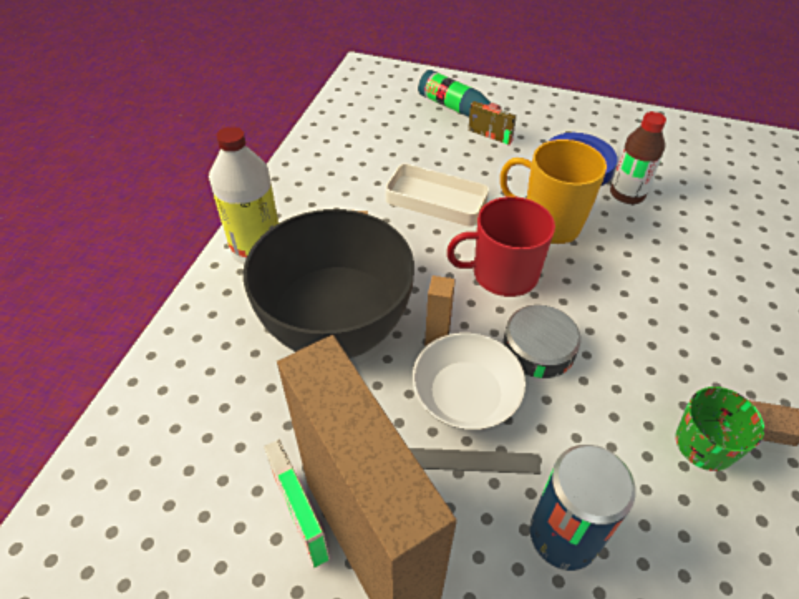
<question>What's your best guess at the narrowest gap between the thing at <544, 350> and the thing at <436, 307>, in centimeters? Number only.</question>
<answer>6</answer>
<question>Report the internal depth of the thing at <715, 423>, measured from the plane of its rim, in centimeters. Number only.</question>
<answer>5</answer>
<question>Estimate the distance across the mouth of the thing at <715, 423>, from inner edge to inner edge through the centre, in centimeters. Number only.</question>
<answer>7</answer>
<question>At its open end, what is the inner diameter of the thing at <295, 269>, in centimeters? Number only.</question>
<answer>18</answer>
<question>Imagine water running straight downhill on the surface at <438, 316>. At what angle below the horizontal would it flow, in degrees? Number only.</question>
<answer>90</answer>
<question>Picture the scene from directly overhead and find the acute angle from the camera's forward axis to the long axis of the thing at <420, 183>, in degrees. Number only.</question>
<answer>68</answer>
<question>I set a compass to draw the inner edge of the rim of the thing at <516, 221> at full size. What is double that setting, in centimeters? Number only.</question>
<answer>9</answer>
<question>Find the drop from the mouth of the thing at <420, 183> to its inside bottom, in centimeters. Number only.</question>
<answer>2</answer>
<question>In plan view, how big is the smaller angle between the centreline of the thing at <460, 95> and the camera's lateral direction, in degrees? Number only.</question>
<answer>40</answer>
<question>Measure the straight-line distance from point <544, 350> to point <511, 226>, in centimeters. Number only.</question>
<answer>19</answer>
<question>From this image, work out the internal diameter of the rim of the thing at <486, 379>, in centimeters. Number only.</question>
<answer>11</answer>
